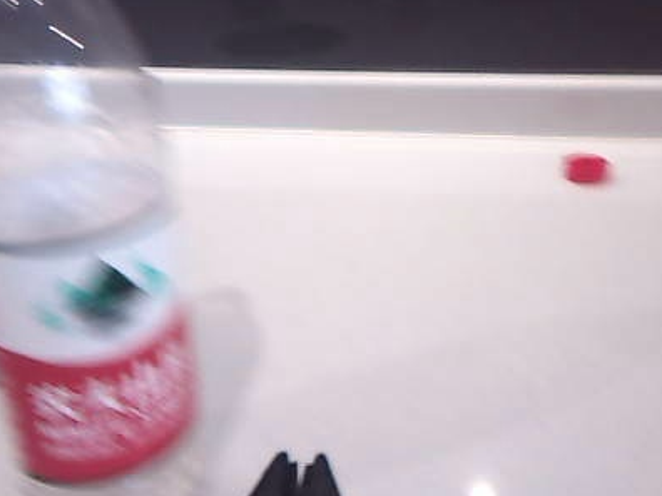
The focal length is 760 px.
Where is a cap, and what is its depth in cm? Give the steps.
Location: (587, 169)
Opposite edges: (562, 169), (612, 169)
Size in the image = 612 - 562 = 50 px
Real size ≈ 3.7 cm
Distance = focal length · real size / size in the image = 760 · 3.7 / 50 = 56.2 cm
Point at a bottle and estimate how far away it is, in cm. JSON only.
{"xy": [67, 246], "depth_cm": 21.8}
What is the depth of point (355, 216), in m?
0.533
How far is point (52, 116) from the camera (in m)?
0.209
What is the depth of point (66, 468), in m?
0.247
